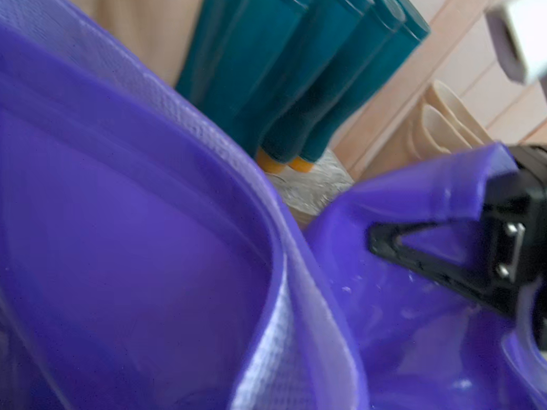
Prompt: distance camera the spot at pixel (533, 16)
Options: 0.121 m | 0.080 m
Response: 0.121 m

Prompt: Depth to the spot at pixel (534, 32), please.
Options: 0.475 m | 0.122 m | 0.241 m
Response: 0.122 m

Prompt: The spot at pixel (512, 126) vs the spot at pixel (452, 316): how much deeper into the scene is the first?
Options: 0.500 m | 0.237 m | 0.344 m
Response: 0.344 m

Prompt: Quick one: depth of the spot at pixel (542, 193)?
Options: 0.135 m | 0.241 m | 0.076 m | 0.043 m
Response: 0.135 m

Prompt: Where along the depth axis is the spot at pixel (353, 111), counting from the camera?
Options: 0.264 m | 0.504 m
Response: 0.504 m

